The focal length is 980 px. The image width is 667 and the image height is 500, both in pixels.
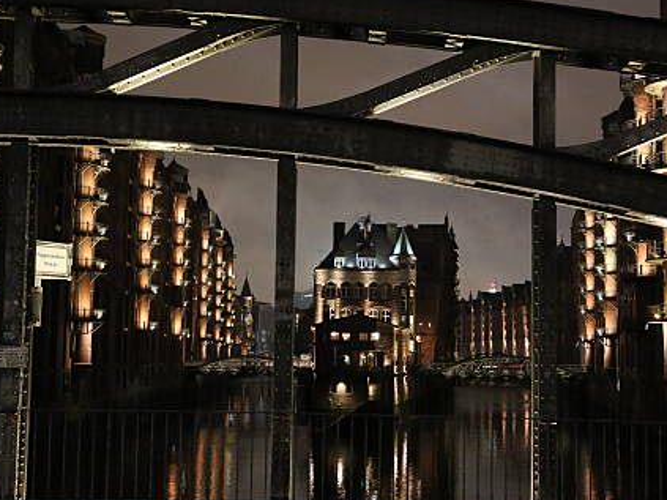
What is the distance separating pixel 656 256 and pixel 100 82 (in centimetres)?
3776

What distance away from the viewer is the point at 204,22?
34.1ft

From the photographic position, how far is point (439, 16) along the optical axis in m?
9.87

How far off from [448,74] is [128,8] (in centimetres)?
332

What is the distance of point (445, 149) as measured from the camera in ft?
32.3

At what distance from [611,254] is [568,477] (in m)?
41.0

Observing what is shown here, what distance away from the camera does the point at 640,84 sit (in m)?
50.3

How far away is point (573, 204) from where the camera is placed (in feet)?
32.9

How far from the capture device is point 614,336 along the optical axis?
70.2 m

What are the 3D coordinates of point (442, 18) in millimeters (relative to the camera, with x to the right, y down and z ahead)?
(1102, -2346, 9869)

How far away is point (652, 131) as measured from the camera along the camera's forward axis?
33.1ft

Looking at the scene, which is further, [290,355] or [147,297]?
[147,297]

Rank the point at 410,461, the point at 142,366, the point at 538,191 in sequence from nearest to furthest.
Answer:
the point at 538,191
the point at 410,461
the point at 142,366

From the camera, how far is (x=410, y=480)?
1337 inches

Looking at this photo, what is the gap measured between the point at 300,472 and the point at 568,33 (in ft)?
90.1

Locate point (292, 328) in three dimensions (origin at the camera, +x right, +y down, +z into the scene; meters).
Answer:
(-0.42, 0.81, 10.06)

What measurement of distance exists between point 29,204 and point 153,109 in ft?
5.40

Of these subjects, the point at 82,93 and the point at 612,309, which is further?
the point at 612,309

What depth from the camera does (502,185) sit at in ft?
32.3

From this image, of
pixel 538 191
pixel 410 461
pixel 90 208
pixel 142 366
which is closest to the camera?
pixel 538 191

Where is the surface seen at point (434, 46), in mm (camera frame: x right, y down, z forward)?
(1074, -2164, 10377)

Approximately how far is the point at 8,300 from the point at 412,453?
32.3m

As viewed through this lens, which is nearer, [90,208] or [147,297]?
[90,208]
